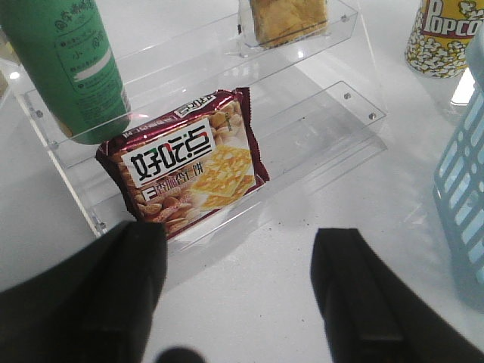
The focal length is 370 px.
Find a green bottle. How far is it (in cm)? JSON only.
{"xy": [68, 63], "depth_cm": 26.7}
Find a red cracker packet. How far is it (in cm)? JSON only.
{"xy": [185, 162], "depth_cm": 33.0}
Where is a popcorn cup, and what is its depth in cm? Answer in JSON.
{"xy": [439, 38], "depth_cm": 48.6}
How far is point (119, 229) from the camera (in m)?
0.10
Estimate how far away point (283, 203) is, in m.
0.41
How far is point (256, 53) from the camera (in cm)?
39.5
